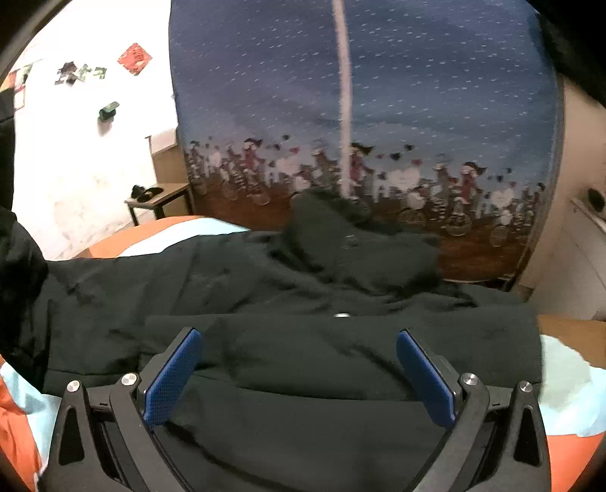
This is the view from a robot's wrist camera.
Please verify whether the lens is less than 0.4 m from point column 320, row 203. Answer: yes
Report the depth value at point column 187, row 189. In m, please. Answer: roughly 1.002 m
Where along the depth axis is point column 208, row 311, counting from the camera (m)? Answer: roughly 0.241 m
Say the depth of point column 449, row 341. In m, please. Answer: roughly 0.180 m
Tell me the distance from the viewpoint to point column 131, row 145. In m, please. Answer: roughly 1.414 m
Check which of point column 426, row 432 and point column 199, row 147 is farther from the camera. Answer: point column 199, row 147
